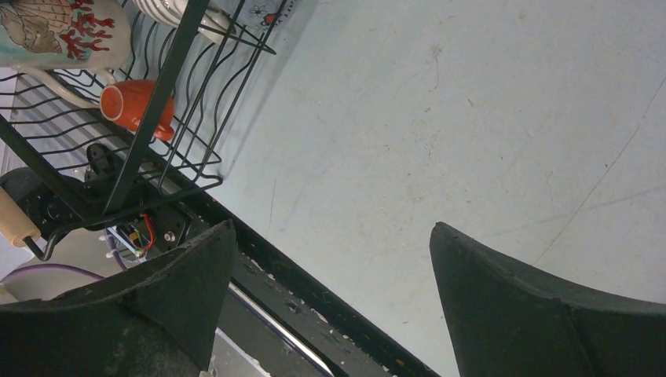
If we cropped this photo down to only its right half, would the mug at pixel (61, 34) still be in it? no
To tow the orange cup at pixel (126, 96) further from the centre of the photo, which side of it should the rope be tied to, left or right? left
